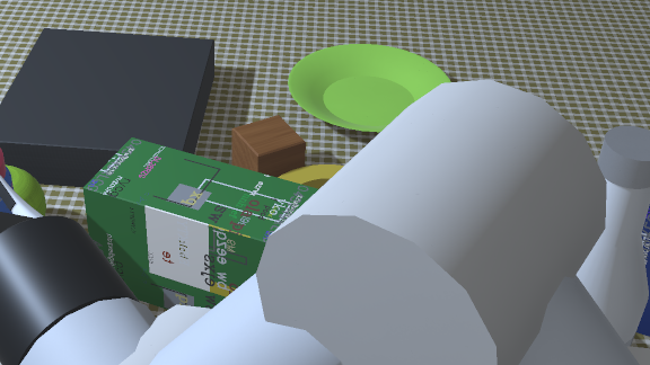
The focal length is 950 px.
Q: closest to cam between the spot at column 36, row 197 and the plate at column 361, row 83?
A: The spot at column 36, row 197, it seems.
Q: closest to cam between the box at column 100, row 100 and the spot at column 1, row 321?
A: The spot at column 1, row 321, it seems.
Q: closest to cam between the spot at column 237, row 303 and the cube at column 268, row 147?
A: The spot at column 237, row 303, it seems.
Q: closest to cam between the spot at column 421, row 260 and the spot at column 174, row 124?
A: The spot at column 421, row 260, it seems.
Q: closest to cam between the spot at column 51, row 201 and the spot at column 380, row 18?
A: The spot at column 51, row 201, it seems.
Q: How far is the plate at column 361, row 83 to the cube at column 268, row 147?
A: About 19.4 cm, straight-line.
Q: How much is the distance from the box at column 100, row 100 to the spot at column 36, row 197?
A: Looks like 14.0 cm.
